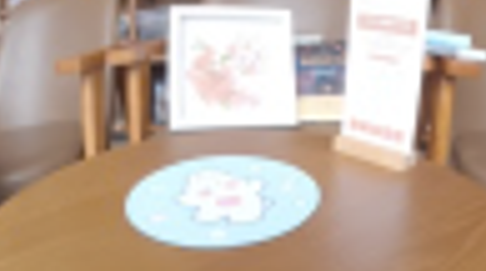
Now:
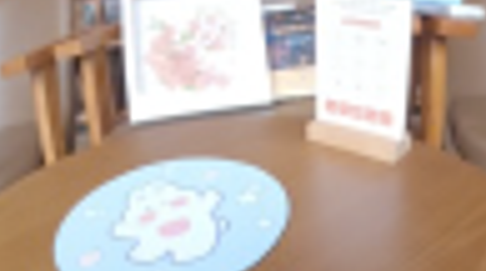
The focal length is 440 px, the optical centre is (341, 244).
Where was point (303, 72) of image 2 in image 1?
[326, 99]
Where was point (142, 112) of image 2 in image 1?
[181, 122]
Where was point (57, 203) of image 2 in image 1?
[122, 178]
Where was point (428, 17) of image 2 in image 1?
[439, 57]
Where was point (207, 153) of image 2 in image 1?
[251, 153]
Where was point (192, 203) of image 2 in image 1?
[242, 185]
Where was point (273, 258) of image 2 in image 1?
[307, 226]
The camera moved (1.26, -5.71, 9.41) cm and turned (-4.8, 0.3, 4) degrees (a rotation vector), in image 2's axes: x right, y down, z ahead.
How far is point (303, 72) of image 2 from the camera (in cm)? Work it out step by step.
In image 1: (326, 99)
Lens distortion: too large to triangulate
Estimated depth: about 86.1 cm
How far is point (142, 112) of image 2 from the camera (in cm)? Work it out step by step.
In image 1: (181, 122)
Lens distortion: too large to triangulate
Estimated depth: about 74.4 cm
